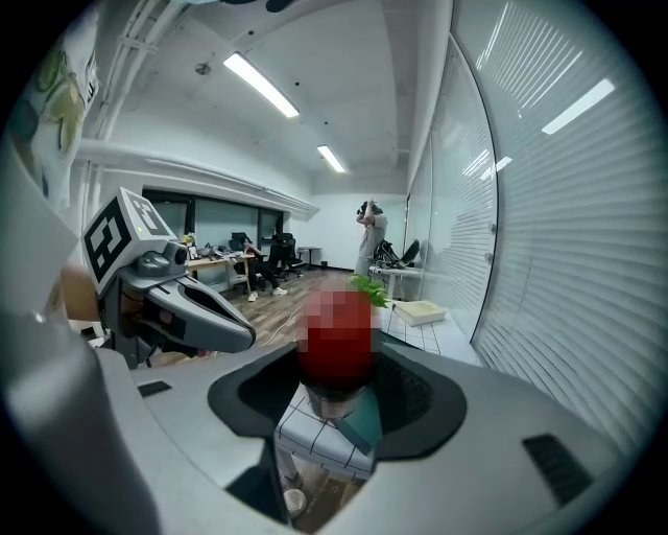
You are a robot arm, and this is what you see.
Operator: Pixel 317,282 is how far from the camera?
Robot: 4.02 m
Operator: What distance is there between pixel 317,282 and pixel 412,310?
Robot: 3.48 m
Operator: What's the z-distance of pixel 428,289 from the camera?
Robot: 1.24 m
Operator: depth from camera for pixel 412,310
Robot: 0.64 m
